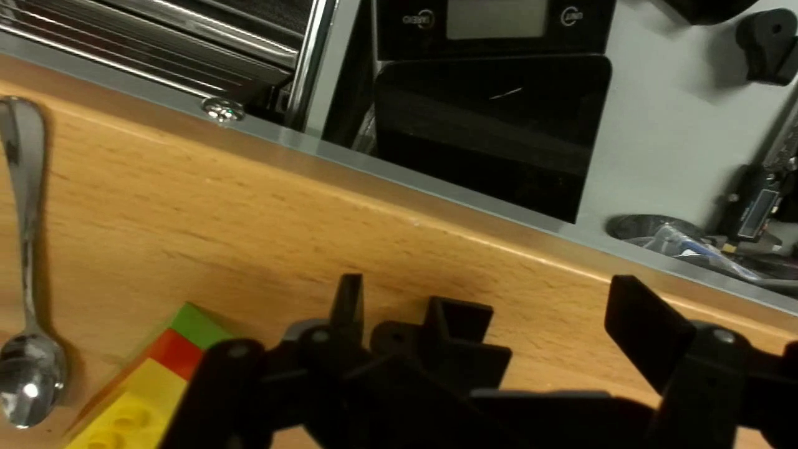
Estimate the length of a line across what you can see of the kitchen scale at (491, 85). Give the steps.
Physical size ~ 15.0 cm
Opposite edges: (374, 111), (602, 111)
Size in pixels = 602 - 374 = 228 px
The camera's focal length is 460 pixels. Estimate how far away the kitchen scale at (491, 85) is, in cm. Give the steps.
Depth = focal length * physical size / size in pixels = 460 * 15.0 / 228 = 30.3 cm
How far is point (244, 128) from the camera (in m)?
0.23
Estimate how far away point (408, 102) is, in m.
0.28
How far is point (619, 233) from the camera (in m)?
0.37
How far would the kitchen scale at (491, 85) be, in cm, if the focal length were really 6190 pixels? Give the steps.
Depth = focal length * physical size / size in pixels = 6190 * 15.0 / 228 = 407.2 cm
